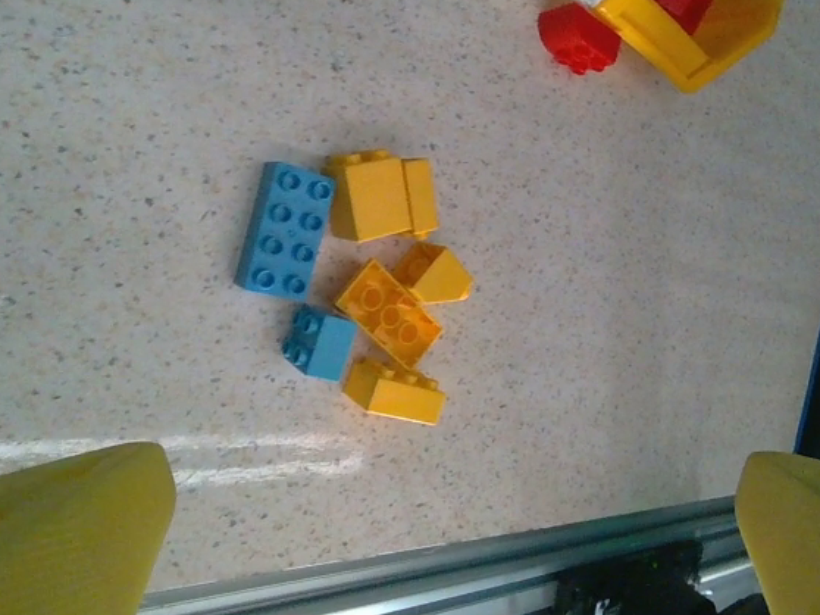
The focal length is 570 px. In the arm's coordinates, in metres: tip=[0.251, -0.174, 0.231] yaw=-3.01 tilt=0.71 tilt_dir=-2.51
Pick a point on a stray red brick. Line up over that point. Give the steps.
Stray red brick: pixel (578, 37)
Where the gripper would land: (177, 283)
Error right in the image ≈ 0.231 m
Error up in the image ≈ 0.135 m
Image right, in the arm's axes = (cos(yaw), sin(yaw)) = (cos(-3.01), sin(-3.01)) = (-0.991, -0.131)
Image up, in the arm's axes = (-sin(yaw), cos(yaw)) = (0.131, -0.991)
Move = error right × image right + error up × image up = 0.231 × (-0.991, -0.131) + 0.135 × (0.131, -0.991) = (-0.211, -0.164) m
Goal = tip + move = (0.251, -0.174) + (-0.211, -0.164) = (0.040, -0.338) m
Distance to move = √((-0.211)² + (-0.164)²) = 0.267 m
Lined up to begin with (within 0.02 m)? 0.267 ≥ 0.02, so no
